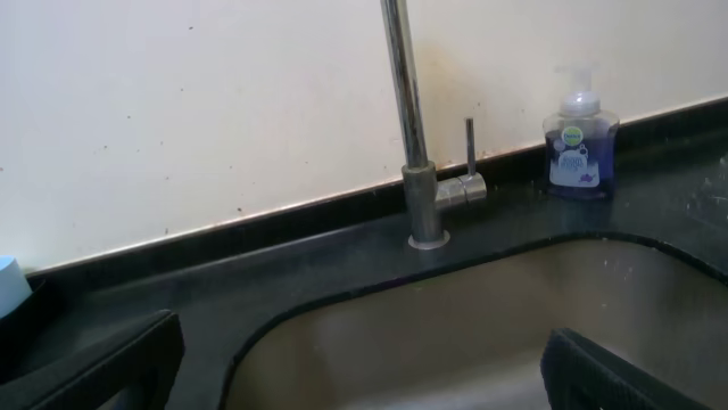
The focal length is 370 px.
### Looking at the image, how far left or right of the fingertips is the tall metal tap seen at (398, 91) (cm)?
3.1 to the right

### distance camera the tall metal tap seen at (398, 91)
(Unit: cm) Number only.
38.6

